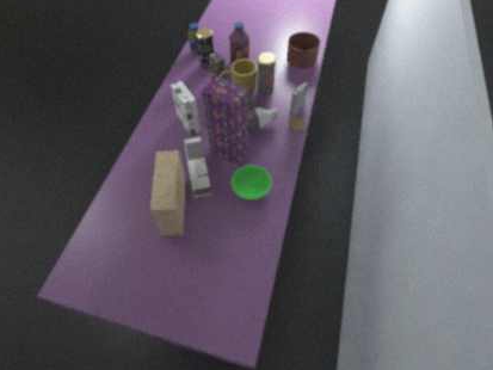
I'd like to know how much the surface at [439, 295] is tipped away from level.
90°
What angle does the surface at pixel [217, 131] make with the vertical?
0°
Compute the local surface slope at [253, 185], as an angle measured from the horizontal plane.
1°
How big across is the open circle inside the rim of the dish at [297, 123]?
4.9cm
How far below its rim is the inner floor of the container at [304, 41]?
6.9cm
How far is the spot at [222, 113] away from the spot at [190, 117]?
17.9cm
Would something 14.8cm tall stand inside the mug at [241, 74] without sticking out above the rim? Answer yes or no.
no
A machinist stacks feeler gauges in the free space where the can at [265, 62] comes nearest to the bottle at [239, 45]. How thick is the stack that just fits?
11.4cm
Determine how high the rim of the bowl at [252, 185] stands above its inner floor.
2.1cm
